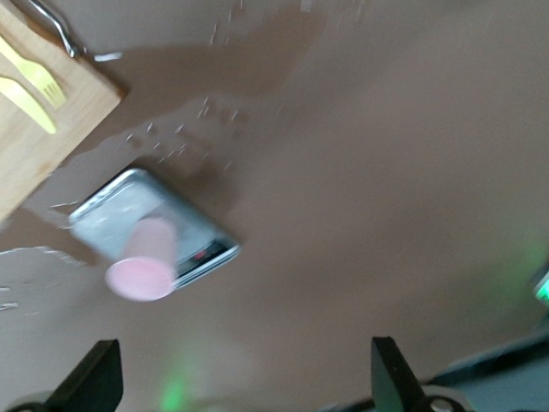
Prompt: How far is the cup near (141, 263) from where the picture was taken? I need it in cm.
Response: 48.9 centimeters

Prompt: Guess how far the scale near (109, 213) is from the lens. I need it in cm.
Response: 55.4 centimeters

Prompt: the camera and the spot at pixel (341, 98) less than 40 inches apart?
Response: yes

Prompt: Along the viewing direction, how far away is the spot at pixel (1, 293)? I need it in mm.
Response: 738 millimeters

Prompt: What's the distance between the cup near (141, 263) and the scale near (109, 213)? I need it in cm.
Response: 10.7 centimeters

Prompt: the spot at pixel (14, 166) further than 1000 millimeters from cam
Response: no

